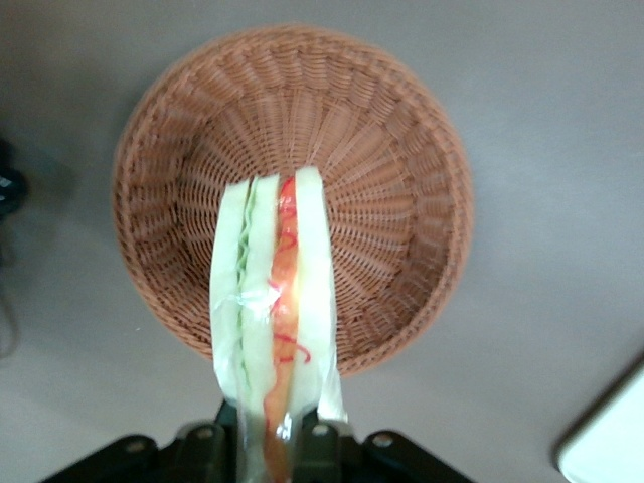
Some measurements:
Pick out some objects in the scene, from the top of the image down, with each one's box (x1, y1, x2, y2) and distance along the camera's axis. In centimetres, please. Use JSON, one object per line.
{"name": "brown wicker basket", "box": [114, 25, 473, 375], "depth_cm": 33.7}
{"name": "white plastic object", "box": [557, 363, 644, 483], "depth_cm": 42.0}

